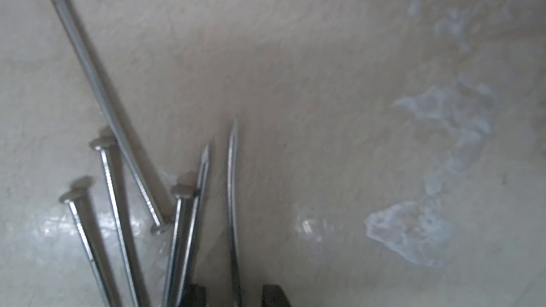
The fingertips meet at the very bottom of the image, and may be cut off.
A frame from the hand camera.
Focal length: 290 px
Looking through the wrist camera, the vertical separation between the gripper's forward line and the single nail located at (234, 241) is 0.7 inches up.
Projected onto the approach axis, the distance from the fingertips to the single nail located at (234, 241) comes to 0.3 inches.
